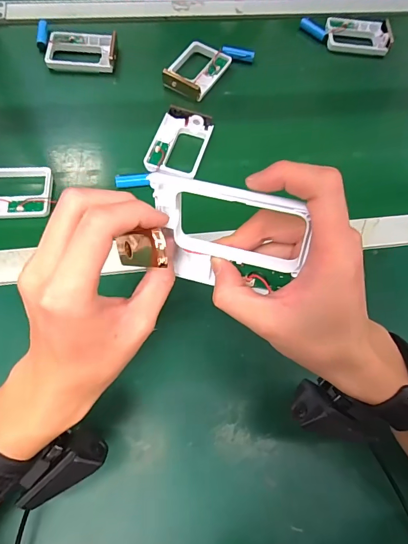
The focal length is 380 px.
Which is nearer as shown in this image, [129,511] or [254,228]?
[254,228]

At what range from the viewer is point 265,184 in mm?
187

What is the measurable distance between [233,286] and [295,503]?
0.25 metres

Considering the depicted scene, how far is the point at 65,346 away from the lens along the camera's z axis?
7.64 inches

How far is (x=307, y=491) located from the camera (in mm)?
341

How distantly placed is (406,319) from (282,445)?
20.8 centimetres

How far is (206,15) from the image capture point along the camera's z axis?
0.63m

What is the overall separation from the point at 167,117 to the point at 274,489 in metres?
0.46

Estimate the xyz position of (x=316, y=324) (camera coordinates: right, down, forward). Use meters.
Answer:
(0.060, 0.028, 0.201)

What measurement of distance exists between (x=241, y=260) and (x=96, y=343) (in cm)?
9.3

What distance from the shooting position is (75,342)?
7.62 inches

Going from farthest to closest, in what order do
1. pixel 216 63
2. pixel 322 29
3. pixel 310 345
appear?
pixel 322 29
pixel 216 63
pixel 310 345

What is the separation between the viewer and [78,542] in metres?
0.33

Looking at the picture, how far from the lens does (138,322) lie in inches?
8.35

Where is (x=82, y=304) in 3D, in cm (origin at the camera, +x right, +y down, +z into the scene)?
(-5.8, 1.5, 17.9)

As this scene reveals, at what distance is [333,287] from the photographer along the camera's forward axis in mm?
191

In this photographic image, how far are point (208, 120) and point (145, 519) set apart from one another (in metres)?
0.47

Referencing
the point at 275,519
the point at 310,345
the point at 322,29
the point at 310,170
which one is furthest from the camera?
the point at 322,29

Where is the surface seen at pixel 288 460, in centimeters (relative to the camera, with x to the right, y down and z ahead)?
(7.9, 17.5, 34.9)

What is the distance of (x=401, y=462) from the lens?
1.011ft

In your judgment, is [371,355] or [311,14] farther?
[311,14]

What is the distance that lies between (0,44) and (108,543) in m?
0.73

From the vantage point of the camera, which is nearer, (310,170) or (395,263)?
(310,170)
